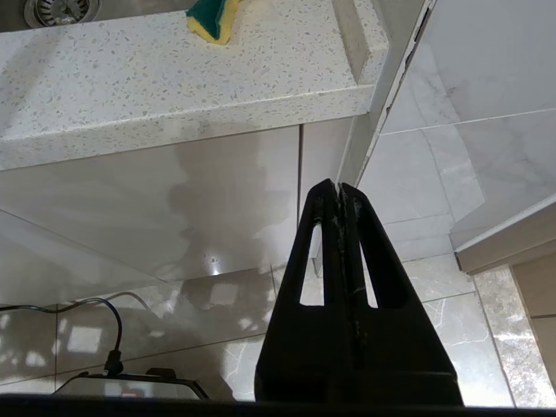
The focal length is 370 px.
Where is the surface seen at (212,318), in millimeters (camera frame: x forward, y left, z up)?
(986, 170, -287)

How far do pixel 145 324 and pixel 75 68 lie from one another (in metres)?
0.85

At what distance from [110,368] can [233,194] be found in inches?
24.31

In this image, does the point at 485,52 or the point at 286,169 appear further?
the point at 286,169

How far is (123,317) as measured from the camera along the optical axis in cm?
101.4

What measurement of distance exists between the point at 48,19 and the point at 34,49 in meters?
0.43

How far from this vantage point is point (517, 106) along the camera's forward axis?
1.051ft

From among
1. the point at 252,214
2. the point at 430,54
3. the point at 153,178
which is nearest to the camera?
the point at 430,54

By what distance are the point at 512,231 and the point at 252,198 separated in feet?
1.84

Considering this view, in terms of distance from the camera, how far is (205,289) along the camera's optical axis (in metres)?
1.01

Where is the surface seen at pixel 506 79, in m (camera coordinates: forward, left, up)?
(0.281, -0.180, 0.102)

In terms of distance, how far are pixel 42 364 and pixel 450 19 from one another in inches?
47.84

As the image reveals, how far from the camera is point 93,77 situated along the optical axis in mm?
281

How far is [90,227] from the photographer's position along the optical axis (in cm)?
53.1

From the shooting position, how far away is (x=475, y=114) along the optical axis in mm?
324

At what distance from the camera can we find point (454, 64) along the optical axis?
0.26 metres

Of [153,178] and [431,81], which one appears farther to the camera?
[153,178]

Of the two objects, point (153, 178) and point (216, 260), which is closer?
point (153, 178)

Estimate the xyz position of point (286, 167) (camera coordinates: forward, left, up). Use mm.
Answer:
(434, -11, 48)

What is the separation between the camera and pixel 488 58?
0.835 feet

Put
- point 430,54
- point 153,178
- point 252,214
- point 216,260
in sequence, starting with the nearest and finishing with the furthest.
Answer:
point 430,54 < point 153,178 < point 252,214 < point 216,260

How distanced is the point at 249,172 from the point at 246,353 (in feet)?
2.17

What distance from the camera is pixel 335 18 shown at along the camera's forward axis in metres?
0.29
